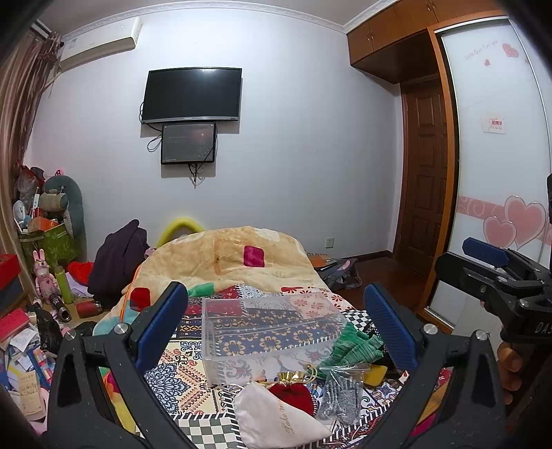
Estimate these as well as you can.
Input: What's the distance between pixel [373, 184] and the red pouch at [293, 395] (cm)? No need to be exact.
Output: 212
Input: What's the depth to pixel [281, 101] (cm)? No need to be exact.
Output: 151
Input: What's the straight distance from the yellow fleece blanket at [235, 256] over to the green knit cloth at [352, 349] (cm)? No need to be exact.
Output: 60
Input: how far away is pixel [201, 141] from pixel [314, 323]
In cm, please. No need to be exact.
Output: 135
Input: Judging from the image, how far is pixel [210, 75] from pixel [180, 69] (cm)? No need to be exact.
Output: 25
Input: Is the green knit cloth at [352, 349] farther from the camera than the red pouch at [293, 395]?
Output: yes
